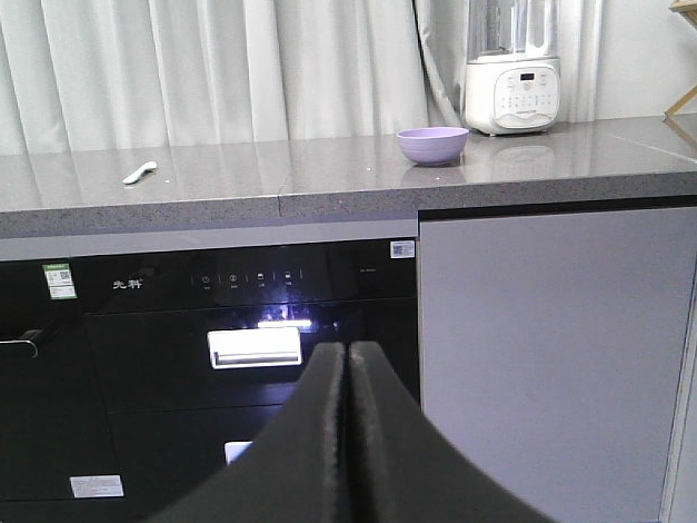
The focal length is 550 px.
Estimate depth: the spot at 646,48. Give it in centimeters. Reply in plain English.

Along the camera's viewing axis, the spot at 646,48 is 140.8 cm out.

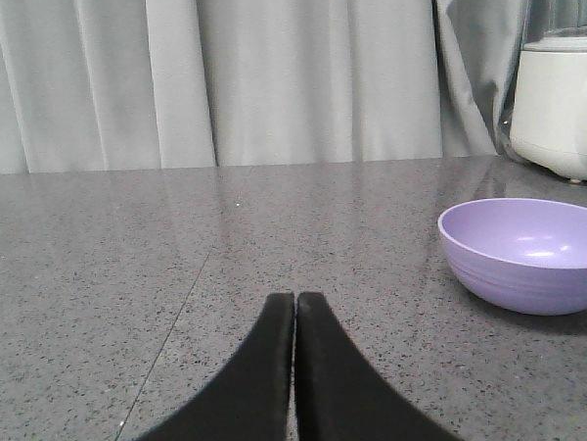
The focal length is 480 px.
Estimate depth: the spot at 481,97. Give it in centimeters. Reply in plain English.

Along the camera's viewing axis, the spot at 481,97 is 80.4 cm out.

